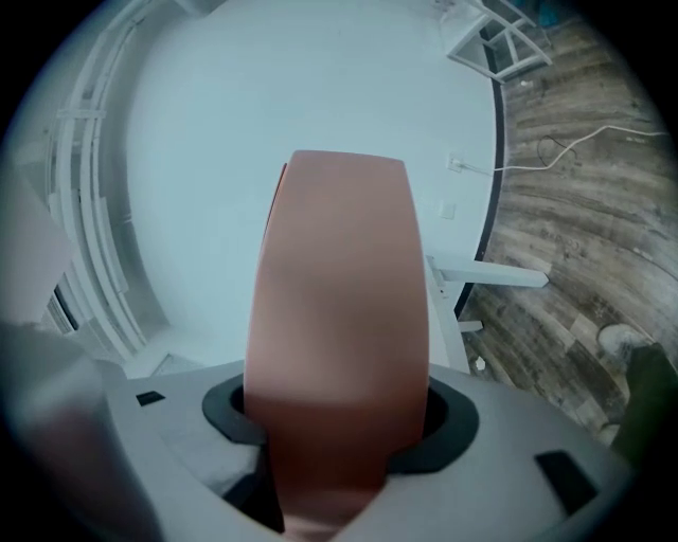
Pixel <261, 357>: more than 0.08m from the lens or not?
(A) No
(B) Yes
(A) No
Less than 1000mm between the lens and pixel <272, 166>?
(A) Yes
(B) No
(A) Yes
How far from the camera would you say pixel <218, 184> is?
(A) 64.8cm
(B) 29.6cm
(A) 64.8cm
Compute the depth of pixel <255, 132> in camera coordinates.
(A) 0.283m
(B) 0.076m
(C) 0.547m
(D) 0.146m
(C) 0.547m
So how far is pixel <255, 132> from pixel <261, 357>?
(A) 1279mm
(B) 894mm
(B) 894mm
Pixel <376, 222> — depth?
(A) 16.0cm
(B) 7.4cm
(B) 7.4cm
